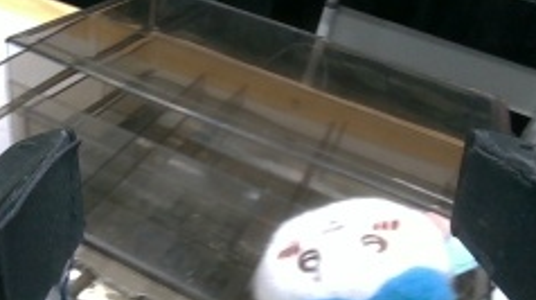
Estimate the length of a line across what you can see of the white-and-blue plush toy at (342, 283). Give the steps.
Real span ~ 5.9 cm
Edge pixels: (255, 289), (449, 277)
Span in pixels = sqrt((449 - 255)**2 + (289 - 277)**2) = 194 px
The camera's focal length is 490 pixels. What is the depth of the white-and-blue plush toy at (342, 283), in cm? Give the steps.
Distance from the camera = focal length * real span / span in pixels = 490 * 5.9 / 194 = 14.9 cm
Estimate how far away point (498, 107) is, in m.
0.263
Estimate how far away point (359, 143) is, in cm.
30.6
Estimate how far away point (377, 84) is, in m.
0.289
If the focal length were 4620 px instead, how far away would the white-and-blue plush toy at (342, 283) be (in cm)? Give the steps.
Distance from the camera = focal length * real span / span in pixels = 4620 * 5.9 / 194 = 140.5 cm
